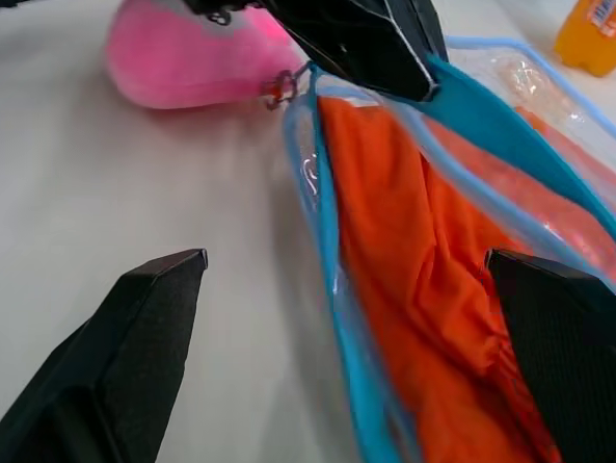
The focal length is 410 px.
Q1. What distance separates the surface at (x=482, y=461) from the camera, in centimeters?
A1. The camera is 11.9 centimeters from the surface at (x=482, y=461).

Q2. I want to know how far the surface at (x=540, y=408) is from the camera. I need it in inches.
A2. Depth: 3.1 inches.

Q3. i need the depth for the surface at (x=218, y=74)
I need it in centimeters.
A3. It's roughly 18.9 centimeters from the lens.

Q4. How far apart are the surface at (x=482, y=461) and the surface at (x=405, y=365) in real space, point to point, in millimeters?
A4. I get 35 millimeters.

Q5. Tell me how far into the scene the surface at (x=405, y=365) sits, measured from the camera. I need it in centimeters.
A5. It's 14.0 centimeters away.

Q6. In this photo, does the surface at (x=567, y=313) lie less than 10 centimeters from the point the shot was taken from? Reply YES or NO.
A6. YES

